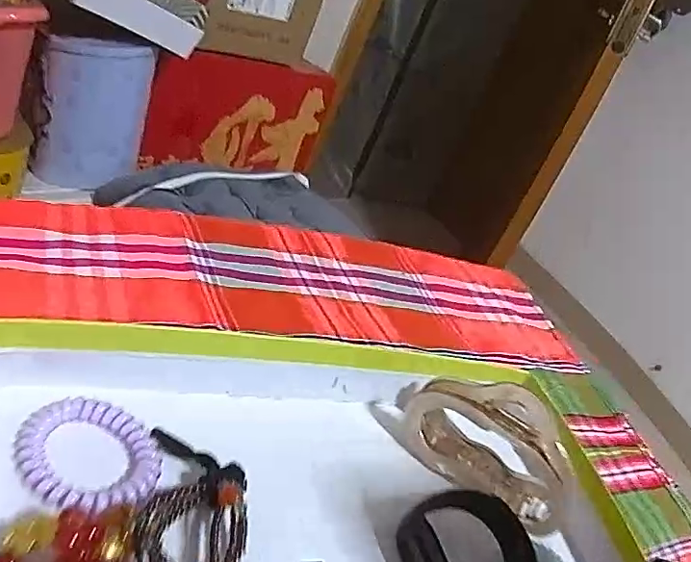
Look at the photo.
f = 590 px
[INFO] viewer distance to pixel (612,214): 1864 millimeters
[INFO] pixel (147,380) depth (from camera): 230 millimeters
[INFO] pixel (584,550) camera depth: 262 millimeters
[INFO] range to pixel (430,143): 2074 millimeters
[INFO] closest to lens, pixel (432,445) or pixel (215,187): pixel (432,445)
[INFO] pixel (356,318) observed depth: 355 millimeters
